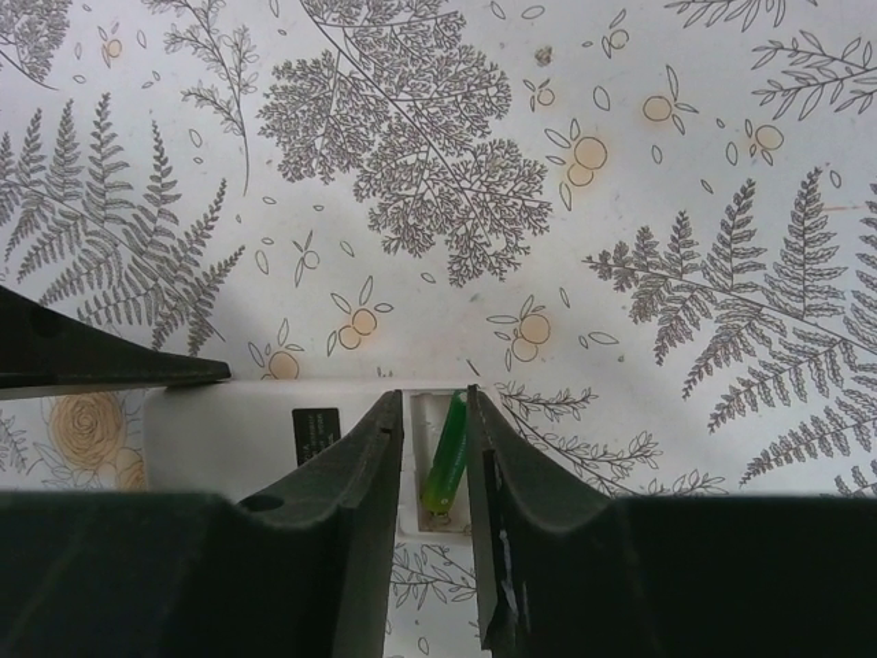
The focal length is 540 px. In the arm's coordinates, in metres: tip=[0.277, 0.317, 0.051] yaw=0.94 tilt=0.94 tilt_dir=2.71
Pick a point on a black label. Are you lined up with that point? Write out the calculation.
Black label: at (315, 425)
Where the gripper would land if lowered straight down: (458, 396)
Gap right in the image: about -0.047 m
Gap up in the image: about -0.011 m
Image right, in the arm's axes = (cos(yaw), sin(yaw)) = (cos(0.94), sin(0.94)) = (0.590, 0.808)
Image up, in the arm's axes = (-sin(yaw), cos(yaw)) = (-0.808, 0.590)
Move = gap right * image right + gap up * image up = -0.047 * (0.590, 0.808) + (-0.011) * (-0.808, 0.590) = (-0.019, -0.044) m
Goal = tip + move = (0.277, 0.317) + (-0.019, -0.044) = (0.258, 0.273) m
Distance to move = sqrt((-0.019)^2 + (-0.044)^2) = 0.048 m
Lined up (within 0.02 m)? 0.048 >= 0.02, so no
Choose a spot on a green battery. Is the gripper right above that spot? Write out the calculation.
Green battery: at (448, 459)
Where the gripper would land if lowered straight down: (458, 396)
Gap right in the image: about -0.002 m
Gap up in the image: about -0.020 m
Image right, in the arm's axes = (cos(yaw), sin(yaw)) = (cos(0.94), sin(0.94)) = (0.590, 0.808)
Image up, in the arm's axes = (-sin(yaw), cos(yaw)) = (-0.808, 0.590)
Move = gap right * image right + gap up * image up = -0.002 * (0.590, 0.808) + (-0.020) * (-0.808, 0.590) = (0.015, -0.013) m
Goal = tip + move = (0.277, 0.317) + (0.015, -0.013) = (0.292, 0.304) m
Distance to move = sqrt(0.015^2 + (-0.013)^2) = 0.01985 m
Lined up (within 0.02 m)? 0.01985 < 0.02, so yes
